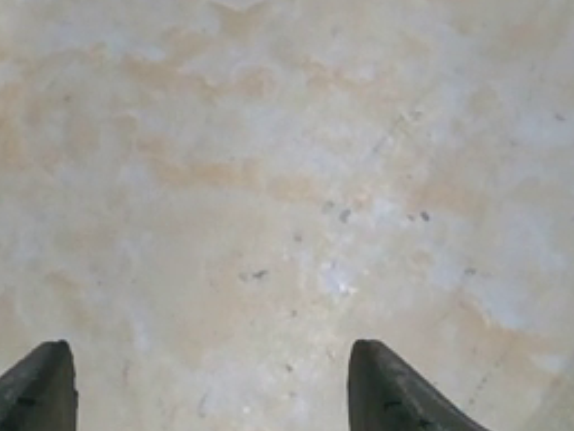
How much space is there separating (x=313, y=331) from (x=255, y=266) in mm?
32

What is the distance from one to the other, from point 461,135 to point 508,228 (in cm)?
3.2

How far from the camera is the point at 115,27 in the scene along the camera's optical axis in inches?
14.97

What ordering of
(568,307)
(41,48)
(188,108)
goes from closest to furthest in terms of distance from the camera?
(568,307) → (188,108) → (41,48)

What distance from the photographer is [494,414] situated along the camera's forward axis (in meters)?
0.280

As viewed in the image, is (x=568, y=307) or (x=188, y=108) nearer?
(x=568, y=307)

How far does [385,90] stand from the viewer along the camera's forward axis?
0.309 meters

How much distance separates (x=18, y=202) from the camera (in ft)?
1.328

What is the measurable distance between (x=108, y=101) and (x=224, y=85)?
5.8 cm

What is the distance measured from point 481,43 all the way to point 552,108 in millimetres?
31

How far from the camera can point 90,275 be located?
0.377 meters

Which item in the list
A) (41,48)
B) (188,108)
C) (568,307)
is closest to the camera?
(568,307)

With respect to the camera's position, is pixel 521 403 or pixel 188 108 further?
pixel 188 108

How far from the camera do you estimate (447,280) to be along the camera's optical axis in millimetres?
292

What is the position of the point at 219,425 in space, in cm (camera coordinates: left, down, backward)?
(2.4, 7.3, -33.6)

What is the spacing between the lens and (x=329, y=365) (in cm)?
31.3

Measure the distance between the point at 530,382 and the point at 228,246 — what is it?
0.116 m

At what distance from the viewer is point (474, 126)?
0.291 m

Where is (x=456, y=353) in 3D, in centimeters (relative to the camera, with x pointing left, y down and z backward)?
(-5.0, 4.1, -28.8)

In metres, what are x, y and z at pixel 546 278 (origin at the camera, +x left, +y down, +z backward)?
(-0.072, 0.018, -0.275)

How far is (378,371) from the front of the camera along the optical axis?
0.423ft

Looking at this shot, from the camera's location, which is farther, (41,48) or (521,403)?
(41,48)
